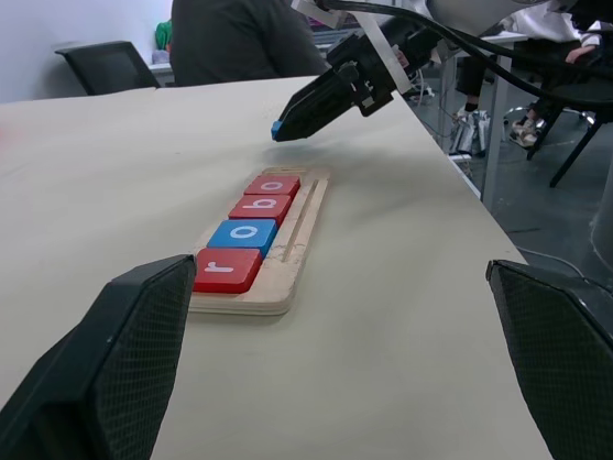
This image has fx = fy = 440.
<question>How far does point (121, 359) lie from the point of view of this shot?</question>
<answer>6.3 centimeters</answer>
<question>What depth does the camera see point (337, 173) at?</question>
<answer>31.2 centimeters</answer>
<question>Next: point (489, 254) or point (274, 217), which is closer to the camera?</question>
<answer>Point (489, 254)</answer>
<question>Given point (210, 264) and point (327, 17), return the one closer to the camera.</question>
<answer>Point (210, 264)</answer>
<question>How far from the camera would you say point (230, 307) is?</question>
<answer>18.3 centimeters</answer>
